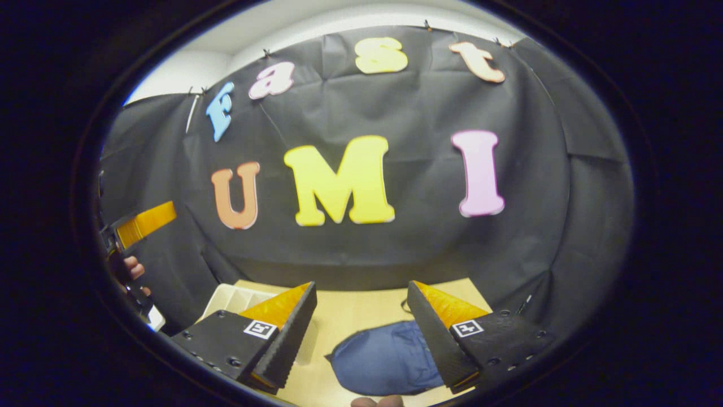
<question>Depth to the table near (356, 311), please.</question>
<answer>Roughly 0.641 m.</answer>
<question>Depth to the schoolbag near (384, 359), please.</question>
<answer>Roughly 0.373 m.</answer>
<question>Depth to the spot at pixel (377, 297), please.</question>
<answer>Roughly 0.713 m.</answer>
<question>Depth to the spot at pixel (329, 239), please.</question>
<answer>Roughly 0.658 m.</answer>
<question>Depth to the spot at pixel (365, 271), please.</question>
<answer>Roughly 0.665 m.</answer>
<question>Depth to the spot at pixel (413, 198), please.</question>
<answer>Roughly 0.564 m.</answer>
